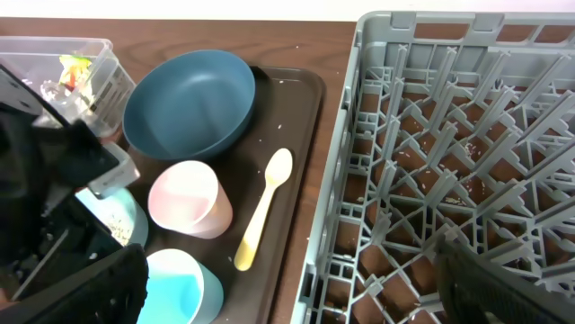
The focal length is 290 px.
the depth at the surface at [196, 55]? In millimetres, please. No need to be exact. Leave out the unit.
467
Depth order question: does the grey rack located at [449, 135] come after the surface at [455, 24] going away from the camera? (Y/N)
N
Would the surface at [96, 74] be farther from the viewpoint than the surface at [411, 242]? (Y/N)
Y
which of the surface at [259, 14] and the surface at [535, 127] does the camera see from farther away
surface at [259, 14]
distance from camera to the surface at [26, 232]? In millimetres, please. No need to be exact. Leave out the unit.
212
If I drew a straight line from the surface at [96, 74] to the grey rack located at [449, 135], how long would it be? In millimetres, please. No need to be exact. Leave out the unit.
478
